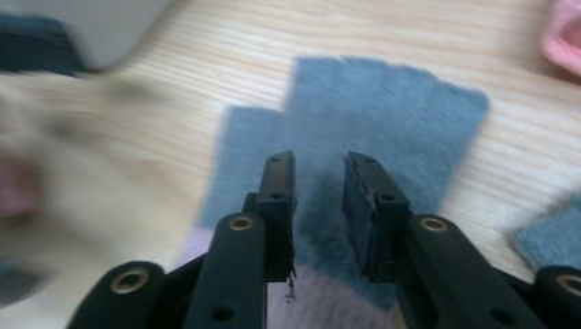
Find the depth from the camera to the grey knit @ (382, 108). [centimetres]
11.8 centimetres
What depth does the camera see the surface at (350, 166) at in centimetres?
9.6 centimetres
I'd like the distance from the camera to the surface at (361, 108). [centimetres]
12.2 centimetres
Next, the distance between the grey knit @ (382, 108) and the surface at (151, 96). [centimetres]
13.8 centimetres
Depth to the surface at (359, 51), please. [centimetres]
16.5 centimetres
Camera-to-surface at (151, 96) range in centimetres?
18.1 centimetres
